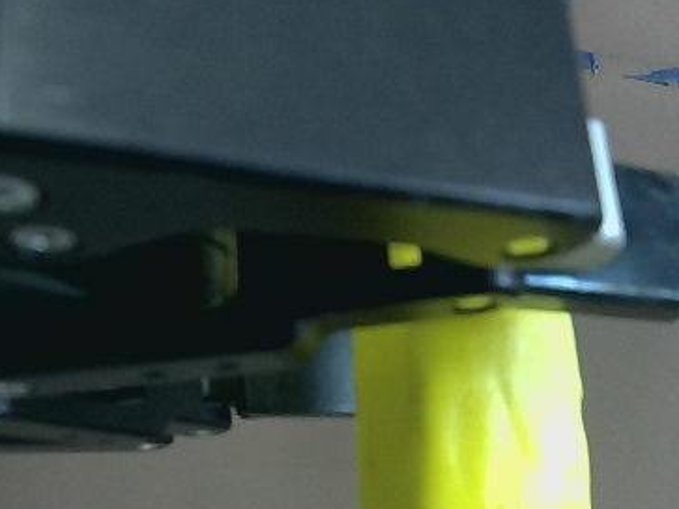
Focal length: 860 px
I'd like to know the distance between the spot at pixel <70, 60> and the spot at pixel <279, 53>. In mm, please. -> 18 millimeters
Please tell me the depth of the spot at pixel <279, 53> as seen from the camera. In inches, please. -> 3.0 inches
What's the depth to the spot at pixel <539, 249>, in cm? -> 9.4 centimeters
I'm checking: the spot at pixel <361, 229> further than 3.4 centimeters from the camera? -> yep
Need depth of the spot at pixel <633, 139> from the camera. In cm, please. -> 40.9 centimeters
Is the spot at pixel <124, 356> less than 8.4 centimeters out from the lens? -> nope
